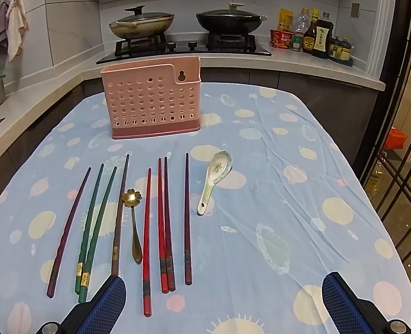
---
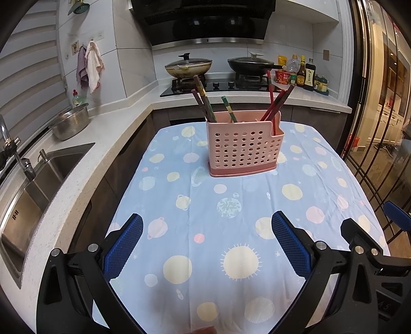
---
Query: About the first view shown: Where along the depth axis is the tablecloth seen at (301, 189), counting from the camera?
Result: Maybe 34.9 cm.
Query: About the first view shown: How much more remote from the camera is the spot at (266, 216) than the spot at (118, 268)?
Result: Around 6.1 cm deeper.
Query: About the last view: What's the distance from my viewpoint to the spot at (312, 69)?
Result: The depth is 80.1 cm.
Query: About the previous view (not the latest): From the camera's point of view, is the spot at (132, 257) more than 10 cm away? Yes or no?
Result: Yes
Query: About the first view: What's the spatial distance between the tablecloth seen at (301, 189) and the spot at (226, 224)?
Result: Best guess: 13.8 cm.
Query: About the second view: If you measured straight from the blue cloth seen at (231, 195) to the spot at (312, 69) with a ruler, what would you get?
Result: approx 117.1 cm
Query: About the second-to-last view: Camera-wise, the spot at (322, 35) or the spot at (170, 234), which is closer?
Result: The spot at (170, 234) is closer.
